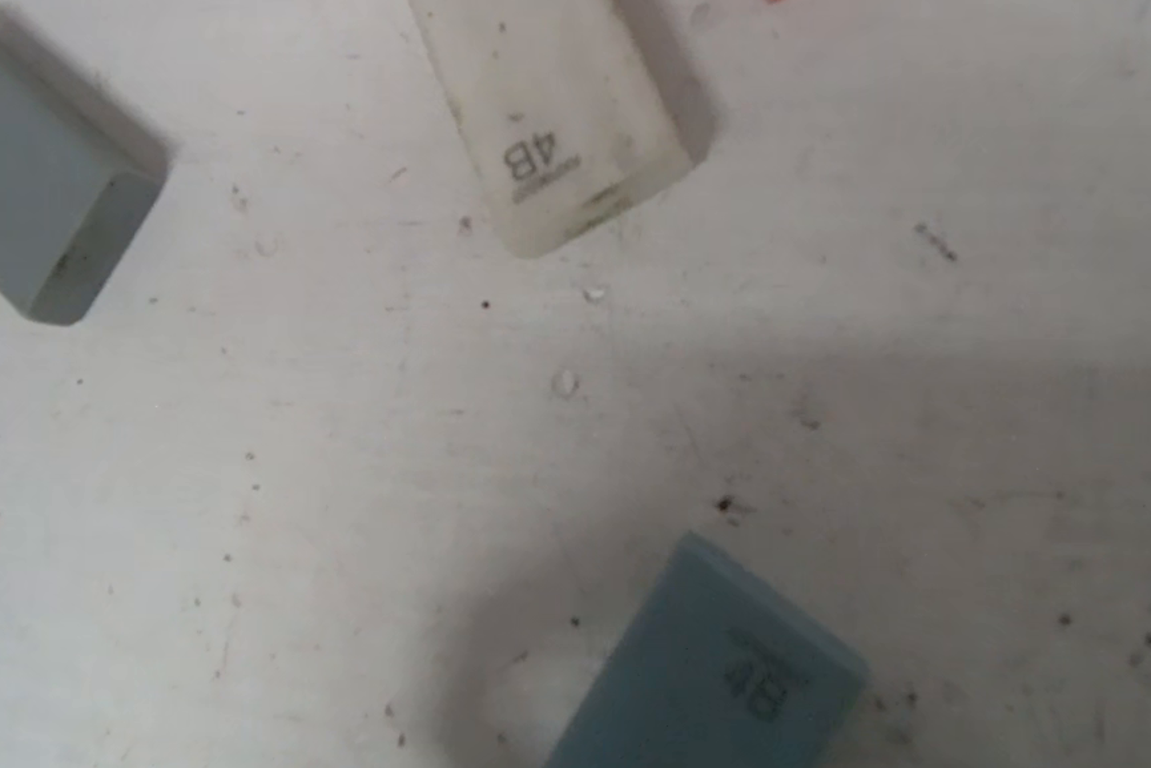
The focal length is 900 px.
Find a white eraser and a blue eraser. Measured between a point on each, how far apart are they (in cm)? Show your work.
White eraser: pixel (570, 133), depth ≈ 10.9 cm
Blue eraser: pixel (711, 710), depth ≈ 9.9 cm
Gap across the image ≈ 6.4 cm
Depth gap = 10.9 − 9.9 = 1.0 cm
Straight-line distance = √(gap across the image² + depth gap²) = √(6.4² + 1.0²) = 6.5 cm
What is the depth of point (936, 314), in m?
0.11
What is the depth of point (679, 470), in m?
0.11
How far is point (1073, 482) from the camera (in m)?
0.10
